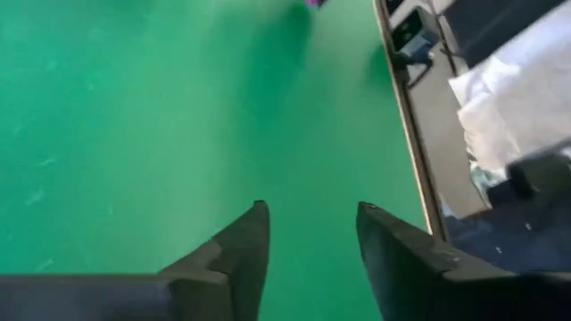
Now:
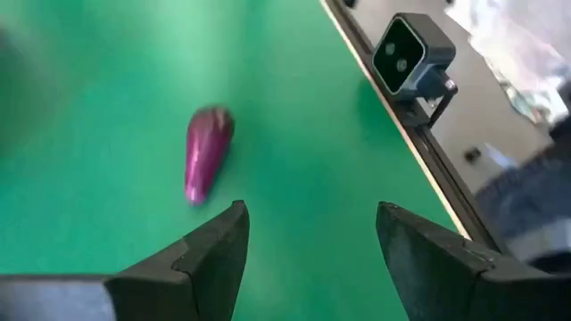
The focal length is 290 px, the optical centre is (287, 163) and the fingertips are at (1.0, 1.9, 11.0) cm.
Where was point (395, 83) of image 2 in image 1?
[399, 45]
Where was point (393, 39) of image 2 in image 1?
[408, 21]
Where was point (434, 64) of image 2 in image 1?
[426, 42]
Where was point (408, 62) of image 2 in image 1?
[411, 35]
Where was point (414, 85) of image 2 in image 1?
[410, 51]
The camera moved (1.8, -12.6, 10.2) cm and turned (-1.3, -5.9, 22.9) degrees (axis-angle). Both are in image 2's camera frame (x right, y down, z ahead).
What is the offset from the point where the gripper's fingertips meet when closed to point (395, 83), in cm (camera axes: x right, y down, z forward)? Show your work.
Same point in image 1: (399, 45)
Lens distortion: small
Corrected for the turn = (399, 45) rotated by (1.3, 5.9, -22.9) degrees = (375, -9)
Shift in y = -9 - 83 = -92 px
Pixels from centre = -9 - 163 = -172 px
Depth = (focal length * move down - pixels from centre * move ahead) / shift = (290 * (-12.6) - (-172) * 10.2) / (-92) = (-3654 - (-1754.4)) / (-92) = -1899.6 / (-92) = 20.6 cm
Right of the camera = (x - centre x) * depth / focal length = (395 - 287) * 20.6 / 290 = 7.7 cm
Down from the camera = (y - centre y) * depth / focal length = (83 - 163) * 20.6 / 290 = -5.7 cm
Offset = (right, down, depth) - fingertips = (7.7, -5.7, 20.6) - (1.0, 1.9, 11.0) = (6.7, -7.6, 9.6) cm
Between the fingers? no
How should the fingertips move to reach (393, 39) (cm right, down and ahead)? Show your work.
Same point in image 1: (408, 21)
Lens distortion: small
Corrected for the turn = (408, 21) rotated by (1.3, 5.9, -22.9) degrees = (375, -37)
Shift in y = -37 - 39 = -76 px
Pixels from centre = -37 - 163 = -200 px
Depth = (focal length * move down - pixels from centre * move ahead) / shift = (290 * (-12.6) - (-200) * 10.2) / (-76) = (-3654 - (-2040)) / (-76) = -1614 / (-76) = 21.2 cm
Right of the camera = (x - centre x) * depth / focal length = (393 - 287) * 21.2 / 290 = 7.7 cm
Down from the camera = (y - centre y) * depth / focal length = (39 - 163) * 21.2 / 290 = -9.1 cm
Offset = (right, down, depth) - fingertips = (7.7, -9.1, 21.2) - (1.0, 1.9, 11.0) = (6.7, -11.0, 10.2) cm
Between the fingers? no
